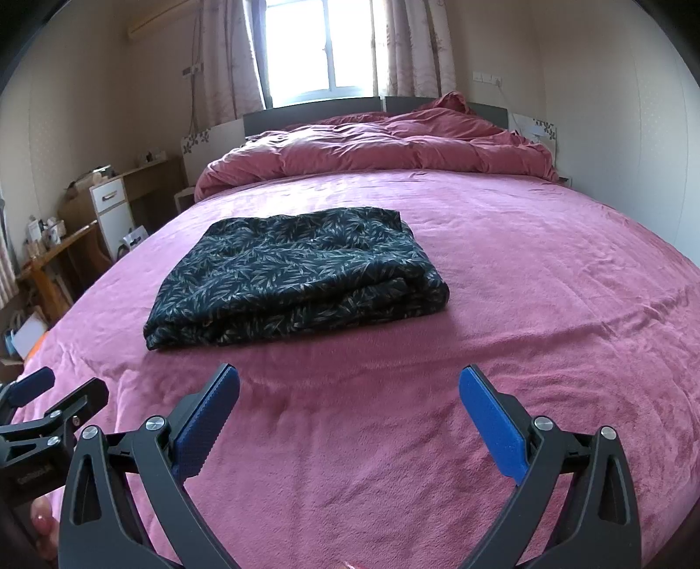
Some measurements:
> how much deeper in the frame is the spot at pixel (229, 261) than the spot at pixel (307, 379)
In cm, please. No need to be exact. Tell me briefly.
Just about 8cm.
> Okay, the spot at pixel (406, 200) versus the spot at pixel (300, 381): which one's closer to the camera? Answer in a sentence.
It looks like the spot at pixel (300, 381) is nearer.
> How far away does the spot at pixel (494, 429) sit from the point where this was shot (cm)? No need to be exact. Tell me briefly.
8cm, roughly.
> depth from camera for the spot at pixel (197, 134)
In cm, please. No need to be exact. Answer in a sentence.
That's 148cm.
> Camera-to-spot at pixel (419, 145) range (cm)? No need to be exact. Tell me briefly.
Looks like 94cm.
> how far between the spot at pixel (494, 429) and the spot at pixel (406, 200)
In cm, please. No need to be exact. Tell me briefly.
Looks like 57cm.
